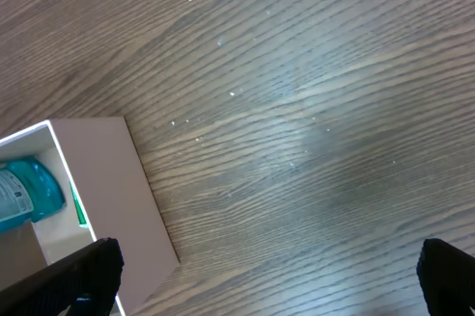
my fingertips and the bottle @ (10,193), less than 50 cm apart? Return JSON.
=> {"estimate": true}
